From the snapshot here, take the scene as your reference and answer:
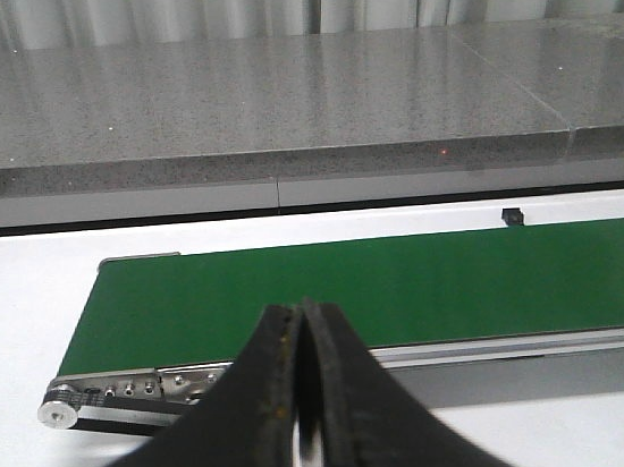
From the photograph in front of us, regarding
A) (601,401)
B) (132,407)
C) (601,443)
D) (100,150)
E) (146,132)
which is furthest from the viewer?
(146,132)

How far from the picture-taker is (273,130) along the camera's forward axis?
2.426 ft

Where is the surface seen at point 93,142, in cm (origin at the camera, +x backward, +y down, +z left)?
(-73.2, -12.1, 29.0)

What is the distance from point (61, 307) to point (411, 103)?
0.53m

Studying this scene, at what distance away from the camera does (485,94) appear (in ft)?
2.70

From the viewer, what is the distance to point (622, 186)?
2.486 feet

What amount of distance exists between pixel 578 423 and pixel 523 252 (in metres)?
0.15

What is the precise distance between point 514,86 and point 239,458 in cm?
87.9

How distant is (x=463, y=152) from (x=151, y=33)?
826mm

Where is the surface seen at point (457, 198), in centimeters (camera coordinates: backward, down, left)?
(-75.0, -4.7, -19.5)

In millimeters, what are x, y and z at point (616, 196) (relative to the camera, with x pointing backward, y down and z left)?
(-738, -49, -397)

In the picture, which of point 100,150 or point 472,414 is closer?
point 472,414

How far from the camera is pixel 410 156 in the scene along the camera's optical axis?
705 millimetres

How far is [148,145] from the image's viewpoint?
0.72m

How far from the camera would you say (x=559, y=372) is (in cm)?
49.5

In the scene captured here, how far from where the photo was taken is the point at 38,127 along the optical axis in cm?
78.7

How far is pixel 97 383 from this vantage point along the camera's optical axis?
41.4 centimetres

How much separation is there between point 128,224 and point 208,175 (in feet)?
0.43

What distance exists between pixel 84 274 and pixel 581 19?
113.9 centimetres

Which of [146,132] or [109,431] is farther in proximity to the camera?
[146,132]

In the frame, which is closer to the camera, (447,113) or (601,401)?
(601,401)

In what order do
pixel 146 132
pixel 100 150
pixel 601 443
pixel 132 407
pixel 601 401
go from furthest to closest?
1. pixel 146 132
2. pixel 100 150
3. pixel 601 401
4. pixel 601 443
5. pixel 132 407

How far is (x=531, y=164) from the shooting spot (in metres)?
0.72
